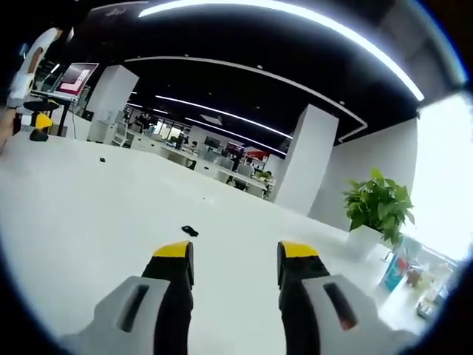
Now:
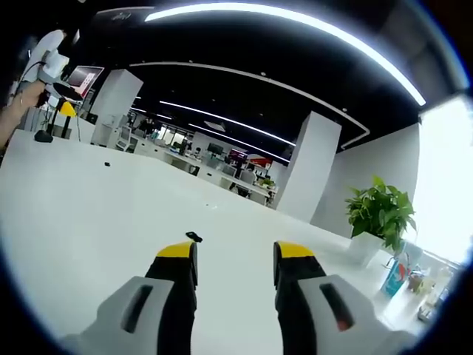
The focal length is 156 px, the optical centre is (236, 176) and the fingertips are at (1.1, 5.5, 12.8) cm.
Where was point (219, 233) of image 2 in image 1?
[217, 228]
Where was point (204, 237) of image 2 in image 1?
[200, 231]
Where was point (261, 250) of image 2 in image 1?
[260, 245]
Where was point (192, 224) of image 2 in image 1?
[188, 219]
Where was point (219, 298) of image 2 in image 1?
[217, 296]
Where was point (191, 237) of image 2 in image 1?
[187, 231]
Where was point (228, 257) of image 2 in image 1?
[226, 252]
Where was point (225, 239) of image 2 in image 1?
[222, 234]
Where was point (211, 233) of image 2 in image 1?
[207, 228]
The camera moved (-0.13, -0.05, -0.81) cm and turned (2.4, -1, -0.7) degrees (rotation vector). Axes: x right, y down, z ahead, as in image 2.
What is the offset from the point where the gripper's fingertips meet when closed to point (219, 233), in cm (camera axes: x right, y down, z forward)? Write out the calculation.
Match in image 1: (217, 228)
Lens distortion: small
Corrected for the turn = (217, 228) rotated by (-2.4, 1, 0.7) degrees = (219, 235)
Parallax in y = 235 - 233 = 2 px, too small to triangulate
Estimated depth ~ 34.3 cm
Right of the camera ~ -3.8 cm
Down from the camera ~ 13.1 cm
From the fingertips = (right, down, depth) - fingertips = (-3.8, 13.1, 34.3) - (1.1, 5.5, 12.8) = (-4.9, 7.6, 21.5) cm
Between the fingers? no
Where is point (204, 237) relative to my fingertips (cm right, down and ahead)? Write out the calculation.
Match in image 1: (200, 231)
Lens distortion: small
Corrected for the turn = (200, 231) rotated by (-2.4, 1, 0.7) degrees = (202, 238)
Parallax in x = 202 - 204 = -2 px, too small to triangulate
Estimated depth ~ 29.1 cm
Right of the camera ~ -6.4 cm
Down from the camera ~ 12.2 cm
From the fingertips = (right, down, depth) - fingertips = (-6.4, 12.2, 29.1) - (1.1, 5.5, 12.8) = (-7.5, 6.7, 16.3) cm
Between the fingers? no
